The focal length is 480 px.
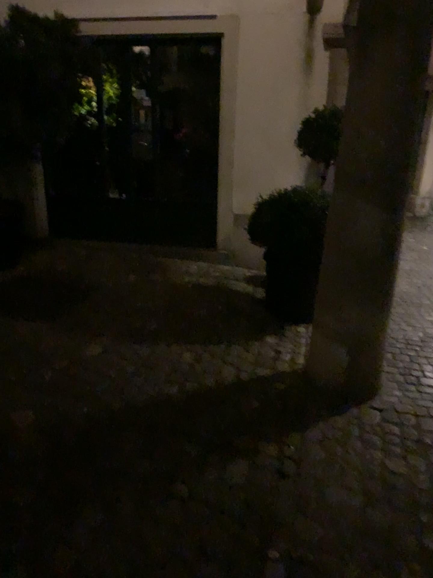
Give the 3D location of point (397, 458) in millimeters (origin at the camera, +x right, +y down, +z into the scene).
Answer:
(836, 809, 2215)

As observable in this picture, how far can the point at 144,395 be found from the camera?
256 cm

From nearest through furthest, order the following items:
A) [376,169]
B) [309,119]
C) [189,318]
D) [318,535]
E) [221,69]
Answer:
[318,535] < [376,169] < [189,318] < [309,119] < [221,69]

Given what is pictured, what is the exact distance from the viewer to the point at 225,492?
6.37ft

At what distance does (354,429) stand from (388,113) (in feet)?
5.02

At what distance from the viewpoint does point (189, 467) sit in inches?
81.4

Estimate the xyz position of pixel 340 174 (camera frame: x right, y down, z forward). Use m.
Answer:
(0.62, -0.54, 2.37)

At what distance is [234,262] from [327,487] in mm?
2946

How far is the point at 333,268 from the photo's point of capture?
8.24 ft

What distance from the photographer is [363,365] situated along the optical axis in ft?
8.43

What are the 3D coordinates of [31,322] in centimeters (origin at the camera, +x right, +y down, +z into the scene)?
(-128, 28, 333)

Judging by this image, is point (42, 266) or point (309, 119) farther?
point (42, 266)

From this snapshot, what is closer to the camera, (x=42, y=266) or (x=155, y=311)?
(x=155, y=311)

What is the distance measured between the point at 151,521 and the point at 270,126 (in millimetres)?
3463

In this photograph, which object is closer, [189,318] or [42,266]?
[189,318]

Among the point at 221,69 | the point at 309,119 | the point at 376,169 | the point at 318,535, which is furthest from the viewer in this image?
the point at 221,69

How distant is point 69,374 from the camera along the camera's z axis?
2.71m

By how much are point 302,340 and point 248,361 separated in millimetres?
523

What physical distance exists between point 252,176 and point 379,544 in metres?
3.33

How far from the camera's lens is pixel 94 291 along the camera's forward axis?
12.9 feet

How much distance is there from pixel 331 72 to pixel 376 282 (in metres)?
2.41

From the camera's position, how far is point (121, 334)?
324 cm

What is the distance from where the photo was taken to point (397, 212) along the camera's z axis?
7.72 feet
